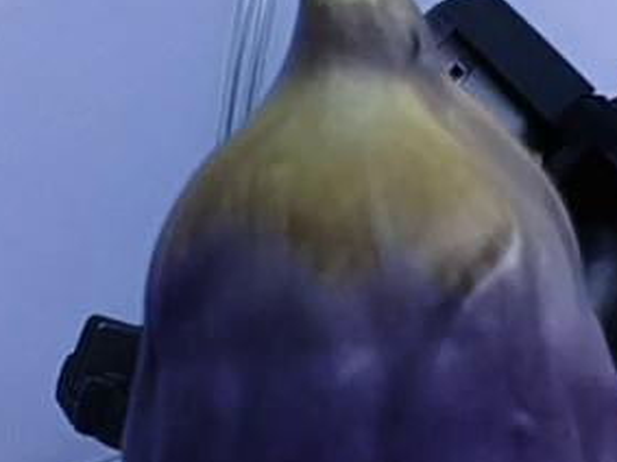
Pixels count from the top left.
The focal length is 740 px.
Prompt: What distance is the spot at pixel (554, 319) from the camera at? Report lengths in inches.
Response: approximately 2.5 inches

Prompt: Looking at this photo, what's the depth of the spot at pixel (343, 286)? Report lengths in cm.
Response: approximately 6.2 centimetres

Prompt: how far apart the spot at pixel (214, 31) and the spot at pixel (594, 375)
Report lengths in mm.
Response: approximately 786 millimetres

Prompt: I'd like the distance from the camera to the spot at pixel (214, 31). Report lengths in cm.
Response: approximately 80.3 centimetres

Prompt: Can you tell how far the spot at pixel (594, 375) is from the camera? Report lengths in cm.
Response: approximately 6.5 centimetres

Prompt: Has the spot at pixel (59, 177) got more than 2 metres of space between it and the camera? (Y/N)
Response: N

